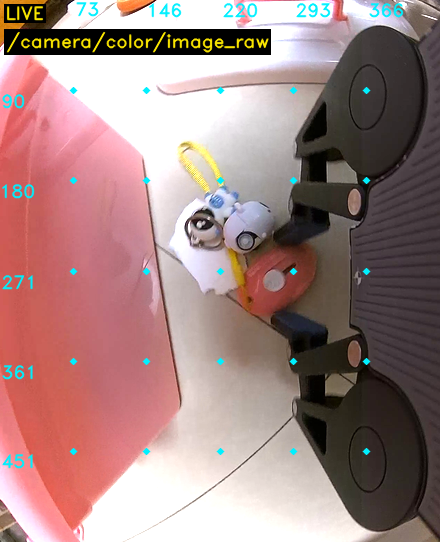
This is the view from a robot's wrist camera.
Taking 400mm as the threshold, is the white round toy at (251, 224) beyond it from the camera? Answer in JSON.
{"answer": false}
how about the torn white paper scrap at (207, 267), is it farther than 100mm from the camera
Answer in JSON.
{"answer": true}
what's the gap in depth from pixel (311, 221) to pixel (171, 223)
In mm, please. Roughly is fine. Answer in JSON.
{"answer_mm": 115}
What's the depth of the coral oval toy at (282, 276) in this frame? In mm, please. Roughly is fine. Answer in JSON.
{"answer_mm": 152}
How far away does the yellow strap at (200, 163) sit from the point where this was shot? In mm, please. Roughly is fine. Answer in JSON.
{"answer_mm": 206}
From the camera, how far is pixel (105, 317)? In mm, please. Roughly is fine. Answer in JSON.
{"answer_mm": 112}
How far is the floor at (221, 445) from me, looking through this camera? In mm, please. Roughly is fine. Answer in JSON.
{"answer_mm": 191}
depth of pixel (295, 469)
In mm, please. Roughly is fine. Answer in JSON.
{"answer_mm": 170}
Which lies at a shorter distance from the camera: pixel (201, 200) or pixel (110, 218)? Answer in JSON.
{"answer": "pixel (110, 218)"}
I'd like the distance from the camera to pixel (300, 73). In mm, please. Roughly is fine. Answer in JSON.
{"answer_mm": 174}
